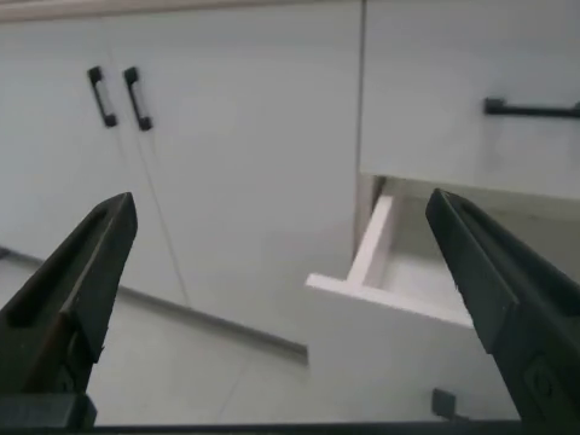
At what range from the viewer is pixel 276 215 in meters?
0.647

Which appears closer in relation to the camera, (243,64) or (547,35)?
(547,35)

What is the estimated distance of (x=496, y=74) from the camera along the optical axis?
42.9 cm

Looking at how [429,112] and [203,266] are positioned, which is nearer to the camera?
[429,112]

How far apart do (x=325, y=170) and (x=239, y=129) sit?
0.447 ft

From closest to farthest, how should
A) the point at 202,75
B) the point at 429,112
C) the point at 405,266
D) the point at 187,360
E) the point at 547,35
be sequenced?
the point at 547,35
the point at 429,112
the point at 202,75
the point at 405,266
the point at 187,360

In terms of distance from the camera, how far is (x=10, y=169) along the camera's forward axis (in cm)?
86.2

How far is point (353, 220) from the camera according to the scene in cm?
60.0

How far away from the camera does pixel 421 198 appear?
0.770 metres

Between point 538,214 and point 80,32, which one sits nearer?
point 80,32

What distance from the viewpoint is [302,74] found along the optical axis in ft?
1.634

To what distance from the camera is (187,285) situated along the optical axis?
85.2 cm

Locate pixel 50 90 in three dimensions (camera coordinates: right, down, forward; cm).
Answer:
(-42.5, -22.6, 67.3)

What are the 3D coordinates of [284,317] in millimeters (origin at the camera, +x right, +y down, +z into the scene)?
(-15, 194, 787)

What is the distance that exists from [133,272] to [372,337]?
67.9cm

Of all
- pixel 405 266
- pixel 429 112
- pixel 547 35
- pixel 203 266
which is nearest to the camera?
pixel 547 35

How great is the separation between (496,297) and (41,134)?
865 millimetres

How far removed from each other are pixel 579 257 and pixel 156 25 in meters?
0.695

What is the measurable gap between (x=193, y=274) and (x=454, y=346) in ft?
1.885

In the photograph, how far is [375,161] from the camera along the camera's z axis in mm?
533

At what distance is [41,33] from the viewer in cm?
60.7

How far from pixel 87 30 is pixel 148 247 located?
1.394 feet

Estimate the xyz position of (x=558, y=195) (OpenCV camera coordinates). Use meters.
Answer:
(0.297, -0.025, 0.477)
